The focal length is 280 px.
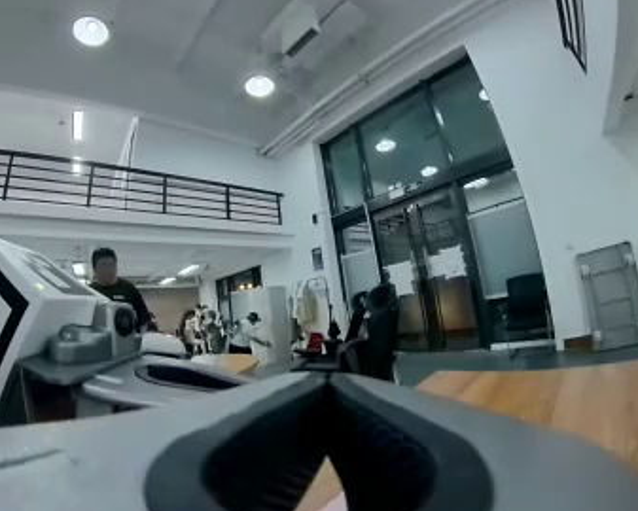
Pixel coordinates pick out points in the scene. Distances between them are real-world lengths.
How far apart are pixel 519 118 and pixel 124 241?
615.2 cm

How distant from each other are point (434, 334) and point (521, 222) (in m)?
2.14

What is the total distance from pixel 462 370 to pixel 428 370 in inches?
18.32

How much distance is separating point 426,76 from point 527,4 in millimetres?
1986

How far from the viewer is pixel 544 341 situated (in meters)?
2.97

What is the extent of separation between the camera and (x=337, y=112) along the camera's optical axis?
5265mm

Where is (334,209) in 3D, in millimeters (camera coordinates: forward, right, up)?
(5981, 319, 983)

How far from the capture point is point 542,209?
2.90 meters

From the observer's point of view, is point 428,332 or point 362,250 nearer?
point 428,332

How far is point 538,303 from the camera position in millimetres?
2950

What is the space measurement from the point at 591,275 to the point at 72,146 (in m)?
10.28

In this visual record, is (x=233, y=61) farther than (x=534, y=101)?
Yes

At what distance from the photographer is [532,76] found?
9.077ft

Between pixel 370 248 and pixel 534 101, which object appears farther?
pixel 370 248

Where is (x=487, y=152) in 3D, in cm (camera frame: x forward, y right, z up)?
(357.8, 243.4, 147.1)

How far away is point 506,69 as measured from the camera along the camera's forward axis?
118.73 inches

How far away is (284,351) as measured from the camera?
6.13 meters

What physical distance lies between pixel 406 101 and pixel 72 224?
5998 millimetres

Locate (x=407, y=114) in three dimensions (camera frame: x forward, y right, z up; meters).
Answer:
(4.679, 1.613, 2.559)

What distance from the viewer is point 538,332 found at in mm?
2822

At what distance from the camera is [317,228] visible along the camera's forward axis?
585.1 cm
